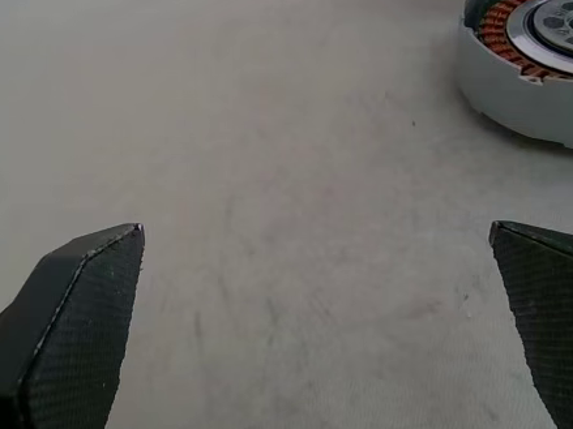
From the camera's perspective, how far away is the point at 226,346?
14.2 centimetres

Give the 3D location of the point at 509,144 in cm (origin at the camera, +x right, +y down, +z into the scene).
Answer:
(7.7, -2.5, 18.1)

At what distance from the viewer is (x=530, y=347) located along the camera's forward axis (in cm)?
9.2

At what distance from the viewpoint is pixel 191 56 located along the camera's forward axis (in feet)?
0.799

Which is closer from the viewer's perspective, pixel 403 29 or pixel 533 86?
pixel 533 86

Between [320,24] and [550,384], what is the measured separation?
205 millimetres

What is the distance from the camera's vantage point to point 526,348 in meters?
0.093

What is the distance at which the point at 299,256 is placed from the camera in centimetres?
15.8

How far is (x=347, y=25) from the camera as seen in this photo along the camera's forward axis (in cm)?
24.6

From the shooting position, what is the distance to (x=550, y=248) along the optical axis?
86mm

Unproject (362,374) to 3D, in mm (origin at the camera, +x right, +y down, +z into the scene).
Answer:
(19, 40, 132)

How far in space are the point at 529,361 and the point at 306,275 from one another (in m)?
0.072

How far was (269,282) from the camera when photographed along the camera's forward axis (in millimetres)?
154

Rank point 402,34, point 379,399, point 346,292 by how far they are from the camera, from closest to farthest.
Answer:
point 379,399, point 346,292, point 402,34

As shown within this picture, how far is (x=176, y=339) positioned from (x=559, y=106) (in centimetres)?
13.3

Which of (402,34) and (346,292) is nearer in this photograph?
(346,292)

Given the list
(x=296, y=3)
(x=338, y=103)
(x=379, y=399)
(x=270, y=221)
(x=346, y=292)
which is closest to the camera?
(x=379, y=399)

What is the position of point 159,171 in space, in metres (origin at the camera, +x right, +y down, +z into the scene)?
(-0.048, -0.016, 0.191)

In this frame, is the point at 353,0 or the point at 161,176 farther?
the point at 353,0

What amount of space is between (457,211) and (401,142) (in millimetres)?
37

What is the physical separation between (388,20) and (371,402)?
7.22 inches

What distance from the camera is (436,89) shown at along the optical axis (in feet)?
0.673

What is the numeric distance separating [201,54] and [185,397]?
0.167 metres
